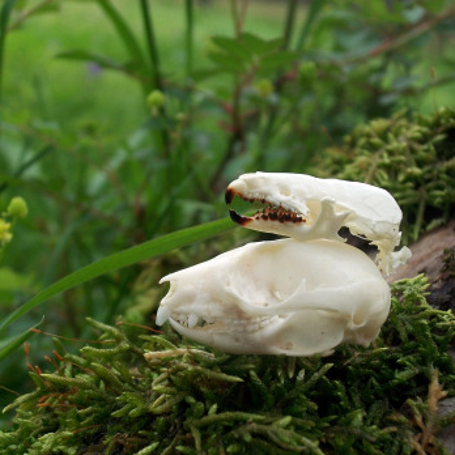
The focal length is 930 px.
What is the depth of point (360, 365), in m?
0.12
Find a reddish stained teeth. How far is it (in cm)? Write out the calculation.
Location: (262, 213)
Opposite edges: (226, 203), (305, 221)
Size in the image = √((305 - 226)² + (221 - 203)²) = 81 px
True size ≈ 1.0 cm
Distance from the camera = focal length · true size / size in the image = 930 · 1.0 / 81 = 11.5 cm
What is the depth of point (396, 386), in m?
0.12
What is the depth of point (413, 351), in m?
0.12
